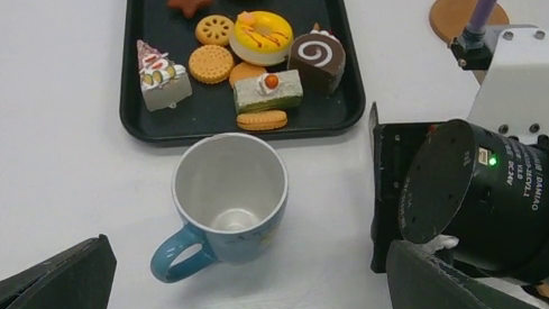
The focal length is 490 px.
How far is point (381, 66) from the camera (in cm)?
52.6
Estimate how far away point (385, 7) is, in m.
0.565
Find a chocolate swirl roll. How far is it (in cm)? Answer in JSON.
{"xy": [316, 52], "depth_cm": 48.9}
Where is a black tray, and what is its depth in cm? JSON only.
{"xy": [131, 54], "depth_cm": 50.6}
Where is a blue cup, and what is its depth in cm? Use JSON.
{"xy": [229, 200], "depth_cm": 42.1}
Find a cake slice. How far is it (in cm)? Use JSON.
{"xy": [161, 76], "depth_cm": 46.3}
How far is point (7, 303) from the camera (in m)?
0.091
